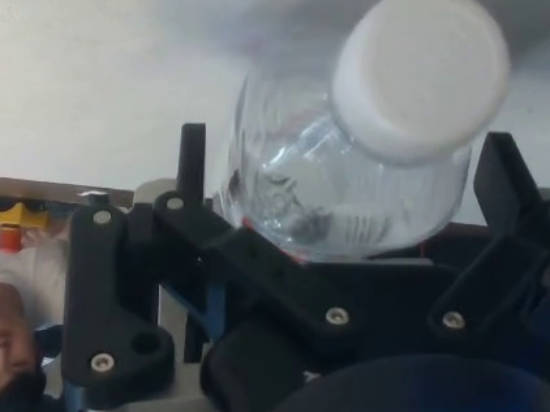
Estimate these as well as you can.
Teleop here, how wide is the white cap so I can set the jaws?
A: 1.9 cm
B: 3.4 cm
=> B: 3.4 cm
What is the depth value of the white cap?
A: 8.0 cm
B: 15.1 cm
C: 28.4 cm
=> B: 15.1 cm
